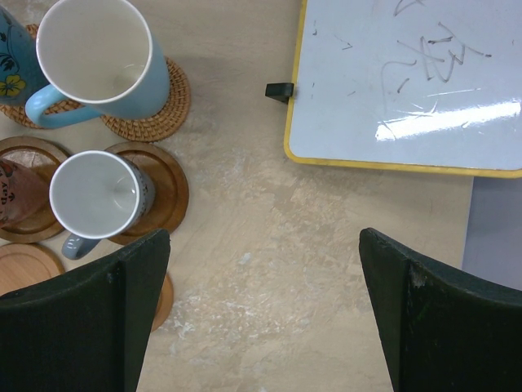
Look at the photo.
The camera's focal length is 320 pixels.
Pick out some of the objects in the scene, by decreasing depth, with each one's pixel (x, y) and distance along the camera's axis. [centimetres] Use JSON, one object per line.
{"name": "round wooden coaster", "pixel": [165, 122], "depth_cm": 33.8}
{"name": "round wooden coaster", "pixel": [170, 206], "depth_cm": 33.6}
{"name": "round wooden coaster", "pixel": [21, 265], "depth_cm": 32.9}
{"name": "round wooden coaster", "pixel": [17, 113], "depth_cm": 32.9}
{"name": "round wooden coaster", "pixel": [43, 157], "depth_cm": 32.7}
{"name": "gray mug", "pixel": [96, 195], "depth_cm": 29.7}
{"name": "light blue mug", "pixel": [103, 55], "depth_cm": 28.7}
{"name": "brown cup", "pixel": [23, 192], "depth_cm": 27.6}
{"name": "whiteboard with yellow frame", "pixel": [425, 86], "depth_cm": 26.5}
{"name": "blue floral mug", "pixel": [21, 74], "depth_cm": 26.0}

